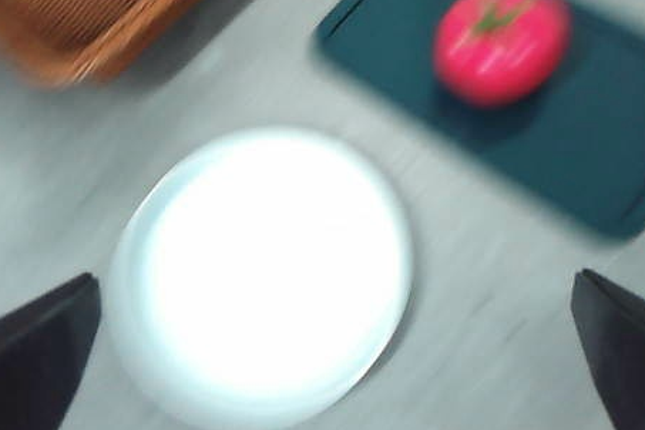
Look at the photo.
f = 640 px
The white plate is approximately 0.18 metres in width.
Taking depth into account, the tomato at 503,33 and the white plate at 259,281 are 0.22 metres apart.
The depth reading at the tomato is 0.40 metres.
